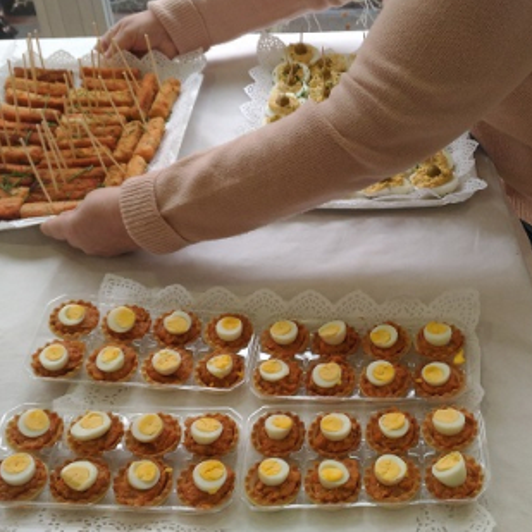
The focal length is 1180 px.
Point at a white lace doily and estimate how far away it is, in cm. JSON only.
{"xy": [315, 309], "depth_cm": 108.2}
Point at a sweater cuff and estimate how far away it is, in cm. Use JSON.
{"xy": [147, 217], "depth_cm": 106.8}
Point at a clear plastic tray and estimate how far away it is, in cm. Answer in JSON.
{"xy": [114, 458], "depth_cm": 97.9}
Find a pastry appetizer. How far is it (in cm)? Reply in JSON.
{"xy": [16, 479], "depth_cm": 93.2}
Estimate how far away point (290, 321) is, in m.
1.064
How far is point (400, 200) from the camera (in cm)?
119.2
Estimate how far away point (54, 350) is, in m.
1.023
